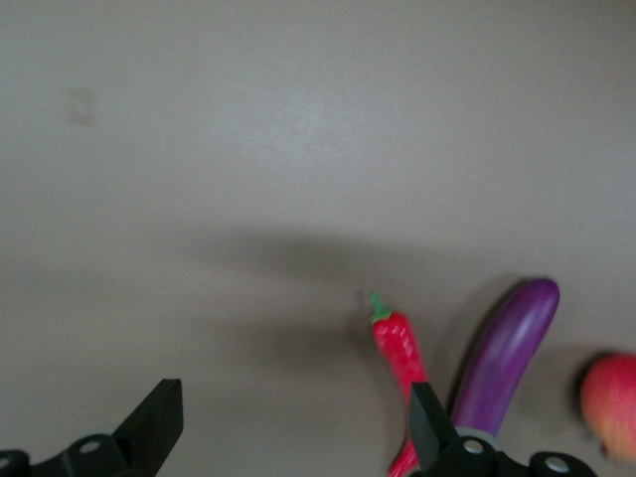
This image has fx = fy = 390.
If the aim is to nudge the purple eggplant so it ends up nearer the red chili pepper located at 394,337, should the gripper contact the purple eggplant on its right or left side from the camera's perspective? right
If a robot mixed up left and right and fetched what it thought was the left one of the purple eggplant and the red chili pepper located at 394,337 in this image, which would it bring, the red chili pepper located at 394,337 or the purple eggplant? the purple eggplant
